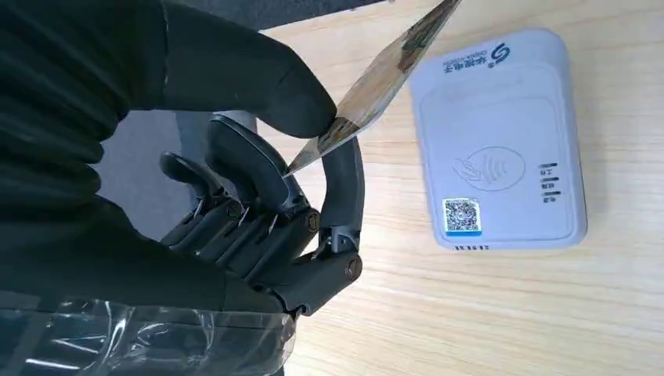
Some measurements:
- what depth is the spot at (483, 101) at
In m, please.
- ~0.195 m.
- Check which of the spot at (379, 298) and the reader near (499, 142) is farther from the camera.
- The spot at (379, 298).
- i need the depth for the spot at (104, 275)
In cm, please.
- ~6.7 cm.
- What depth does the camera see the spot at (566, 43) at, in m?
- ~0.183 m.
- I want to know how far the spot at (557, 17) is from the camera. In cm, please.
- ~18.2 cm.
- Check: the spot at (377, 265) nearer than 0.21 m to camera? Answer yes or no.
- No.
